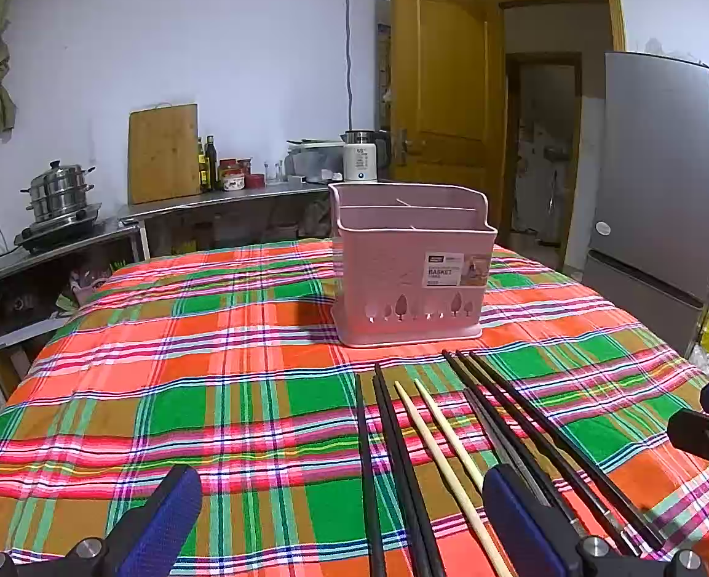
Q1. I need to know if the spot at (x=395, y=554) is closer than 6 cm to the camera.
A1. no

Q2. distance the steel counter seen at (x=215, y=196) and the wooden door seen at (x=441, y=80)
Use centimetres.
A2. 125.8

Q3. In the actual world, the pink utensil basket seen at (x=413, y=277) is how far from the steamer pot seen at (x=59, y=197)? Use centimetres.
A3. 137.9

